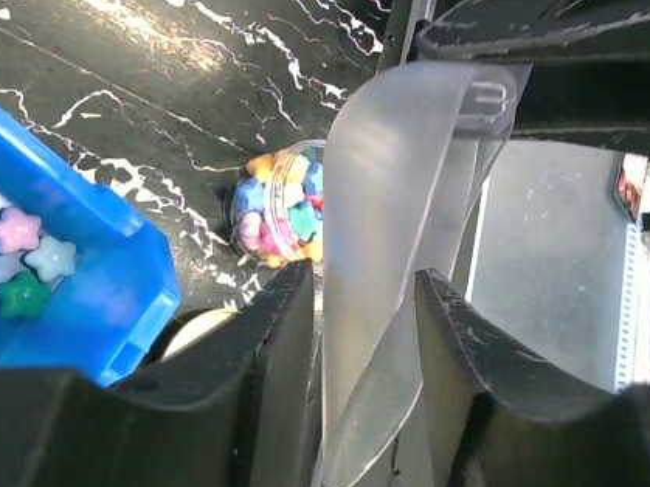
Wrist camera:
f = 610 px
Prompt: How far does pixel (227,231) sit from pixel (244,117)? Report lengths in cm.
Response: about 7.9 centimetres

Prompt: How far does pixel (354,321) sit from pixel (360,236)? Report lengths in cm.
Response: about 2.0 centimetres

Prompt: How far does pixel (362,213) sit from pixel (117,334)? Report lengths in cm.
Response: about 15.0 centimetres

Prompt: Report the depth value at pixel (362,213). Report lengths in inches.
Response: about 5.6 inches

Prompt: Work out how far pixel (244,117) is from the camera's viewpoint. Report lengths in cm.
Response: about 41.3 centimetres

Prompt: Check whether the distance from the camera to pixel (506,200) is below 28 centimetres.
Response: no

